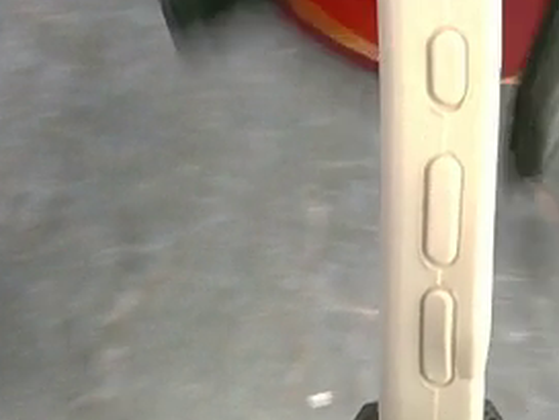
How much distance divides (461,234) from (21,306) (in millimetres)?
310

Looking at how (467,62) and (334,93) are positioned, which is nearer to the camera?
(467,62)

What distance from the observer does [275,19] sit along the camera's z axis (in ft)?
1.580

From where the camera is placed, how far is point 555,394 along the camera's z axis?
443 mm

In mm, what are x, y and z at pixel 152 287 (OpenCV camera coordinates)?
(-57, 37, 388)

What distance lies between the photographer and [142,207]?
0.404 metres

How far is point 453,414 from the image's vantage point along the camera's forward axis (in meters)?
0.089

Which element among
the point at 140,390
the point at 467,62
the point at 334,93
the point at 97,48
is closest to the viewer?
the point at 467,62

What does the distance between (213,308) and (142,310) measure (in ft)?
0.109

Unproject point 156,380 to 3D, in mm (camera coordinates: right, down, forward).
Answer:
(-54, 77, 370)

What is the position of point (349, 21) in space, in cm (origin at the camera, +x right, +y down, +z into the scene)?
(4.3, -11.0, 49.3)

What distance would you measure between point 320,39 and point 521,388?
9.13 inches

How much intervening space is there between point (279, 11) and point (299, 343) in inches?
7.76

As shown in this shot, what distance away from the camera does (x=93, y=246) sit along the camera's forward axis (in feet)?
1.270

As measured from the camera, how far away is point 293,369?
394mm

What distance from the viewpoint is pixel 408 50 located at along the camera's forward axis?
3.25 inches

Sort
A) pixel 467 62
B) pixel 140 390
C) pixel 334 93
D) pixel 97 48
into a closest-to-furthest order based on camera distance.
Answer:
pixel 467 62
pixel 140 390
pixel 97 48
pixel 334 93

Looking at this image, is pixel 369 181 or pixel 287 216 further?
pixel 369 181

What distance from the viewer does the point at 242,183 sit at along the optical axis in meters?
0.429

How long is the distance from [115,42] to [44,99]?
0.051 meters

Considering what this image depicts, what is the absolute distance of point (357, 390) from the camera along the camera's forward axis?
40.1cm

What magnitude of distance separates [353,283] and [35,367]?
0.159m
